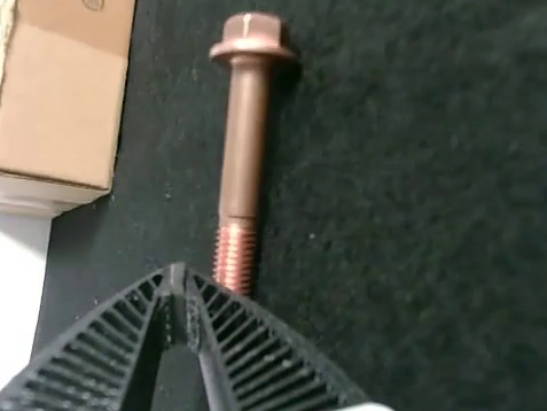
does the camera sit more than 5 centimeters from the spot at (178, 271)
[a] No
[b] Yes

[b]

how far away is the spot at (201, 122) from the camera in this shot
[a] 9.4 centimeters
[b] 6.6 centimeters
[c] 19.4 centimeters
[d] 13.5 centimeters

[c]

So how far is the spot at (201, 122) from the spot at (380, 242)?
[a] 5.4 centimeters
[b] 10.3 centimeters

[b]

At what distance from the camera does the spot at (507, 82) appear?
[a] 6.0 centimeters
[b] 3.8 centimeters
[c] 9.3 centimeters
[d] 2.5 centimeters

[c]

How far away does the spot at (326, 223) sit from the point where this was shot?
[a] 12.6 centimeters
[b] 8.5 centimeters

[a]

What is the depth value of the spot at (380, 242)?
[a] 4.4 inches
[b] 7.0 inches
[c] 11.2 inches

[a]

